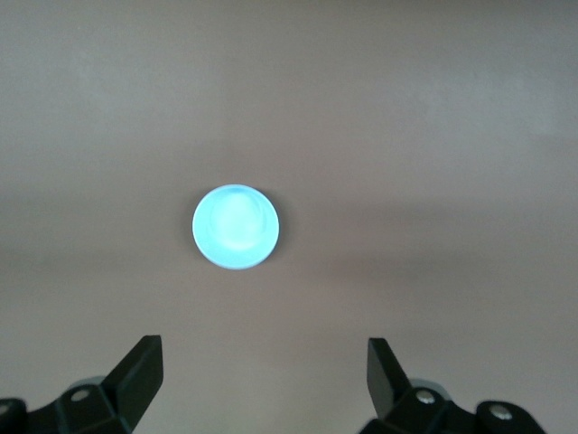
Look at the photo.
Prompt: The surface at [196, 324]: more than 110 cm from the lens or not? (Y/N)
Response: N

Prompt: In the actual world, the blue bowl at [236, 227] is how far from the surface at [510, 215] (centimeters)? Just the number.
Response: 43.2

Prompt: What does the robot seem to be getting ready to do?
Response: It seems to be getting ready to reach for the round light-blue object.

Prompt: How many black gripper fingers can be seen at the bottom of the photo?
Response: Two black gripper fingers can be seen.

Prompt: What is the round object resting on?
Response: It is resting on a plain greyish surface.

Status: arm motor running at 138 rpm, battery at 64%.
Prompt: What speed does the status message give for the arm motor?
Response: The arm motor is running at 138 rpm.

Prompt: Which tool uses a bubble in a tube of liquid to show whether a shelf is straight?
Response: A spirit level

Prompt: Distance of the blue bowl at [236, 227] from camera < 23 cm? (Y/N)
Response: N

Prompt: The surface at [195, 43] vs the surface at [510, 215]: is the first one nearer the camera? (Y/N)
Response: Y

